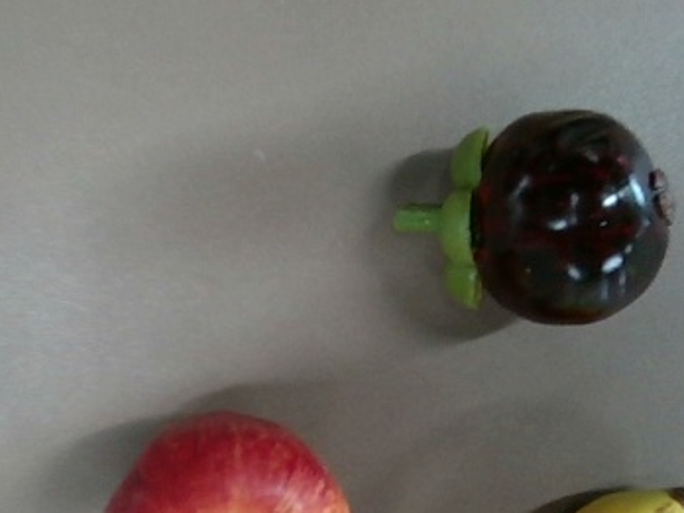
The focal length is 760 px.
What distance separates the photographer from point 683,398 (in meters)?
0.28

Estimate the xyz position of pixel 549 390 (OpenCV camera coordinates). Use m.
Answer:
(0.070, 0.046, 0.268)

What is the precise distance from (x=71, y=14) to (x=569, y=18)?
161 mm

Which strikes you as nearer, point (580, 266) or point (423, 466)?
point (580, 266)

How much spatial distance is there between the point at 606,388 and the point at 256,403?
121 mm

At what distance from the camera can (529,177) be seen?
0.709ft

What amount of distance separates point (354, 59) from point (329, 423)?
12.0cm

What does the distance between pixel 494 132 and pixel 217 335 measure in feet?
0.37

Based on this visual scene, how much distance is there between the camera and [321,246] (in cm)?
25.5

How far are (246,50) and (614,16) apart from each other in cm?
12.1

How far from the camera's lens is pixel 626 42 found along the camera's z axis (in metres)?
0.27

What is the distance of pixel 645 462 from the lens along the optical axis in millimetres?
274

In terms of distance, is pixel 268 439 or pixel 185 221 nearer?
pixel 268 439

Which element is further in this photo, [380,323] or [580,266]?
[380,323]

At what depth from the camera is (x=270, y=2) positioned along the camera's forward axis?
252 millimetres

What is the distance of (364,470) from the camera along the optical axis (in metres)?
0.26

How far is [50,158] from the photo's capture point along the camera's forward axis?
240mm

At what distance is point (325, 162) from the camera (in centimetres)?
25.5

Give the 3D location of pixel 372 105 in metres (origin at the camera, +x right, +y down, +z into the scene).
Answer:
(0.009, -0.048, 0.257)

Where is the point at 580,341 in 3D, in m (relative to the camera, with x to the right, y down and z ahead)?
(0.081, 0.030, 0.270)

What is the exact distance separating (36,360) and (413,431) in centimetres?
12.9

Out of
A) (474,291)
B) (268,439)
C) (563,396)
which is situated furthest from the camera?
(563,396)

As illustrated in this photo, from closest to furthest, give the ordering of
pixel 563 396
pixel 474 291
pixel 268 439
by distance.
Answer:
pixel 268 439 → pixel 474 291 → pixel 563 396
